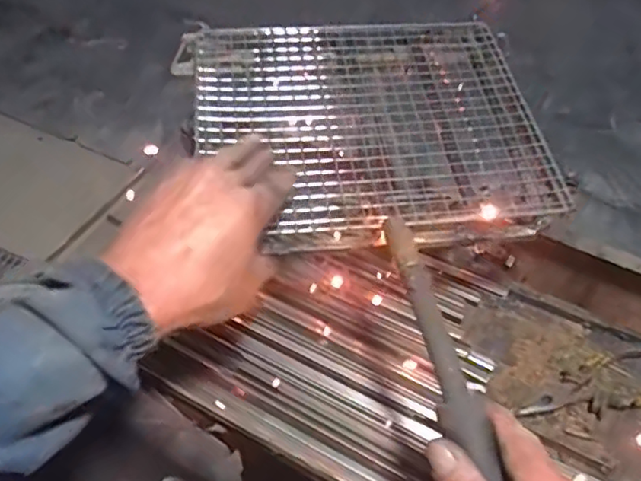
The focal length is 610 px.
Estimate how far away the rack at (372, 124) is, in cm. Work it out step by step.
Opposite edges: (195, 151), (541, 131)
Actual size ≈ 30.0 cm
Size in the image = √((541 - 195)² + (151 - 131)²) = 347 px
Depth = focal length · actual size / size in the image = 610 · 30.0 / 347 = 52.7 cm
